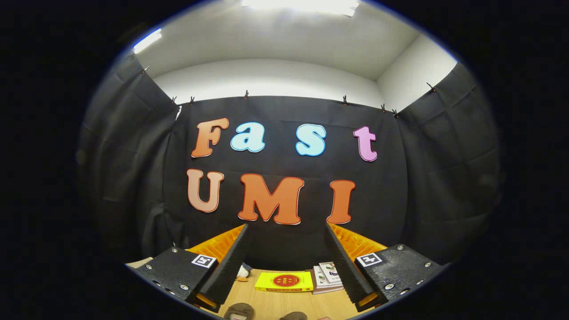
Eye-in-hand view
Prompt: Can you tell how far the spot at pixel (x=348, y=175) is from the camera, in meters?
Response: 0.847 meters or so.

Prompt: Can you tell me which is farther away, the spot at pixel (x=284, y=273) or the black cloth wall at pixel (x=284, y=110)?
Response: The black cloth wall at pixel (x=284, y=110) is further.

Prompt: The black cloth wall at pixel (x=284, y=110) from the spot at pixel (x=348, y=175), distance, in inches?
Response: Approximately 26.9 inches.

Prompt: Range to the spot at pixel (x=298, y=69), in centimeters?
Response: The depth is 206.7 centimeters.

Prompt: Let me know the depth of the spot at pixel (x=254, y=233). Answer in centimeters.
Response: I'd say 75.7 centimeters.

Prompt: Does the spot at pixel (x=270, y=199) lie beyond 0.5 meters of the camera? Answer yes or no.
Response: Yes.

